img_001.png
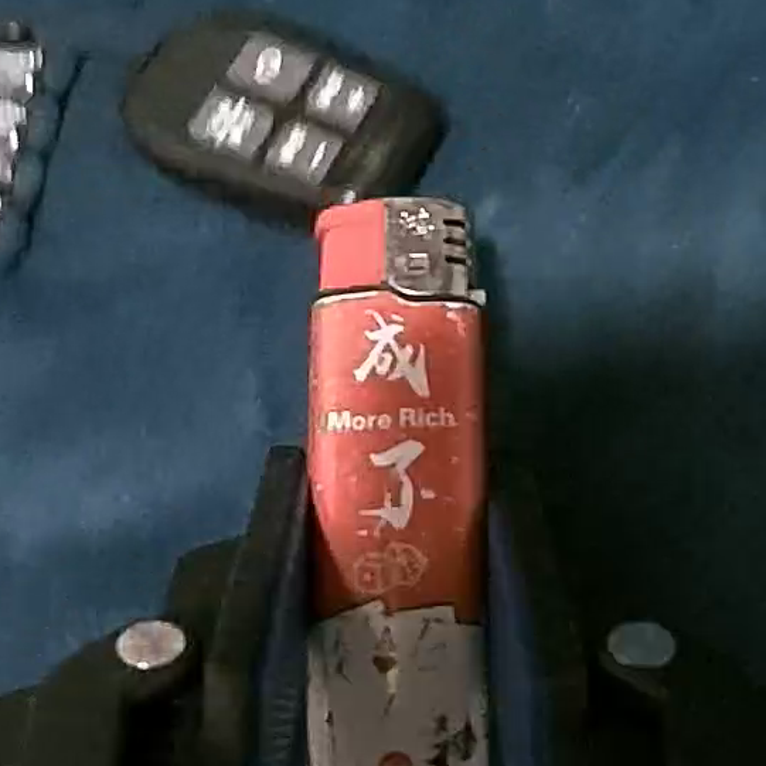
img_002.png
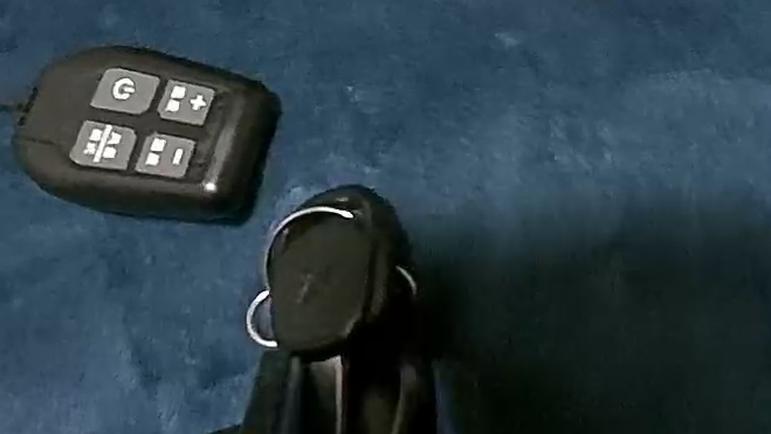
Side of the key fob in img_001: left.
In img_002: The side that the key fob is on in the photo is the left.
